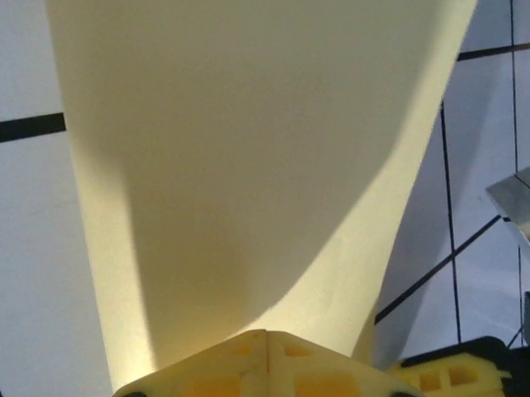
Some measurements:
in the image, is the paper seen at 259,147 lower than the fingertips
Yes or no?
No.
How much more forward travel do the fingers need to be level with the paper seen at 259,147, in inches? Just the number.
0.4
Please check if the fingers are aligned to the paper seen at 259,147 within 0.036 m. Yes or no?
No.
